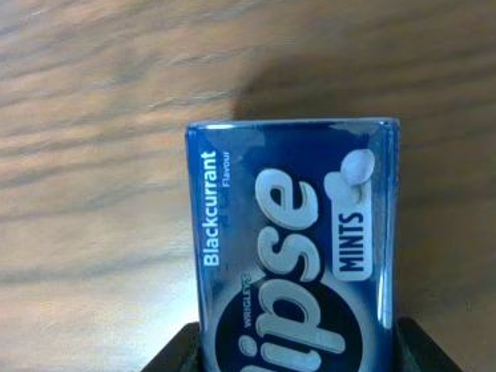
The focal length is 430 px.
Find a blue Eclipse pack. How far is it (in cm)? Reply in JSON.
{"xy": [293, 180], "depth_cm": 7.4}
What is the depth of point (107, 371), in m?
0.119
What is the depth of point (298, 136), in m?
0.073
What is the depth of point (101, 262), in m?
0.115
